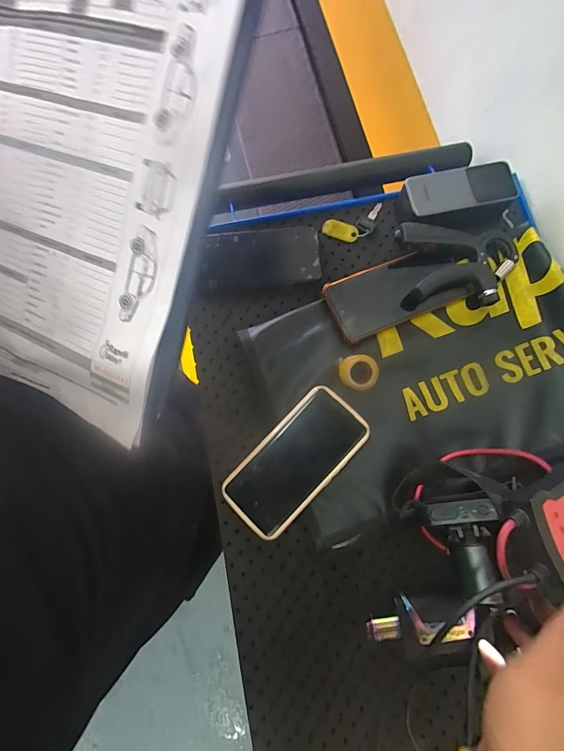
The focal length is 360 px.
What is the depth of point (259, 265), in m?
0.455
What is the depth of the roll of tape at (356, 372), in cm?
40.9
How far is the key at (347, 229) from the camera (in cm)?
46.9
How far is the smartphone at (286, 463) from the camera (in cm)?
39.8
